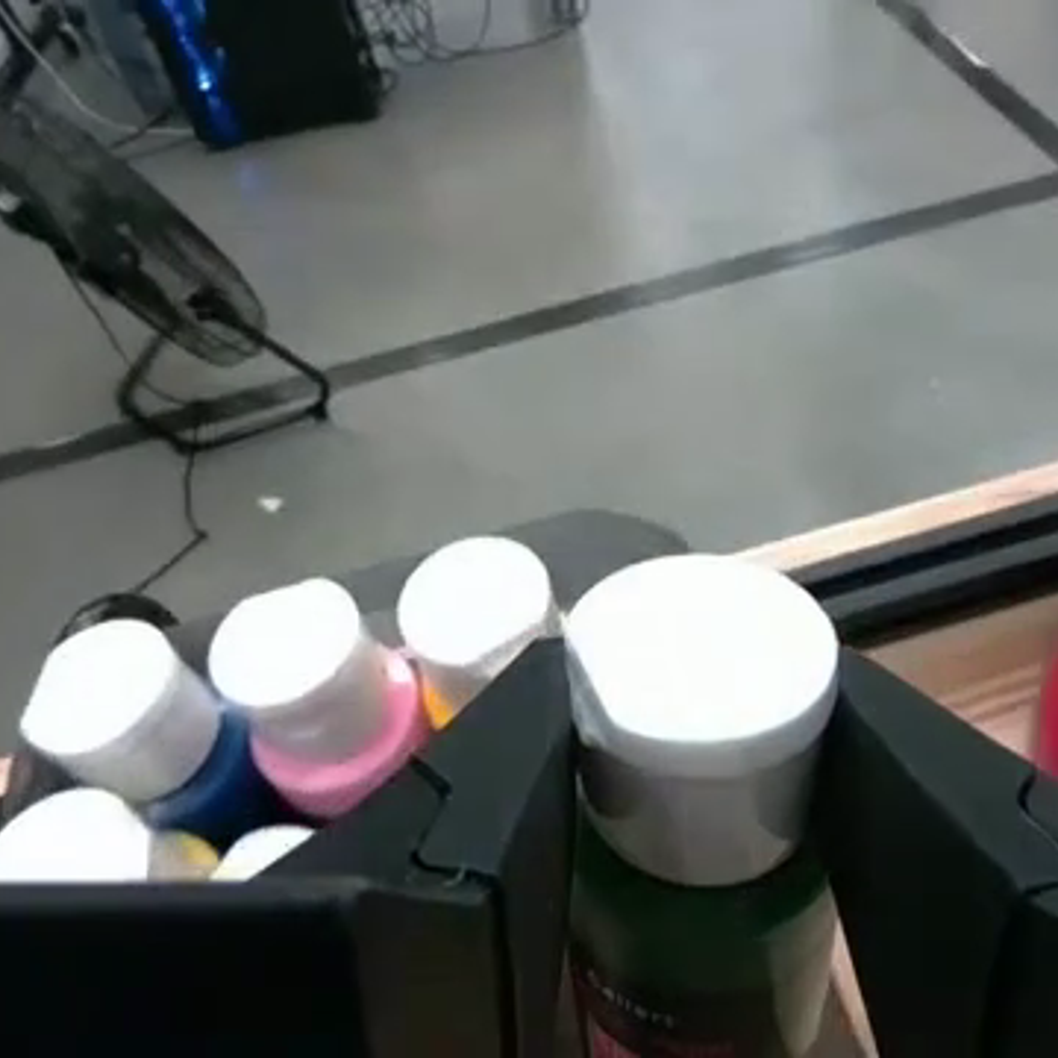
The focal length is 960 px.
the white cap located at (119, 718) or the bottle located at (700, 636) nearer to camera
The bottle, I think.

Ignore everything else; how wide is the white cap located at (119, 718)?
Around 3.3 cm across.

